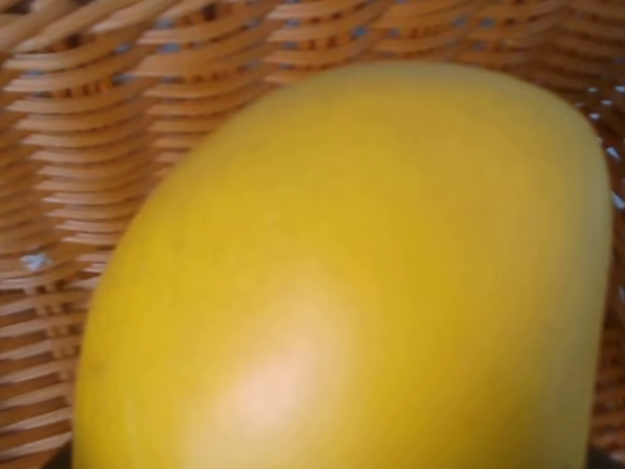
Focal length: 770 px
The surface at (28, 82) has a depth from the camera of fourteen centimetres.
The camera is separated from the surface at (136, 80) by fifteen centimetres.
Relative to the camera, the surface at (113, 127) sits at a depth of fifteen centimetres.
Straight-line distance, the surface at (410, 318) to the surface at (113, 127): ten centimetres.
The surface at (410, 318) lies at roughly seven centimetres from the camera.
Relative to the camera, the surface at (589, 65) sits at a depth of nineteen centimetres.
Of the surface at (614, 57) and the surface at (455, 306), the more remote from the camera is the surface at (614, 57).
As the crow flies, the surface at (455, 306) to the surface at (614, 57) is fourteen centimetres.
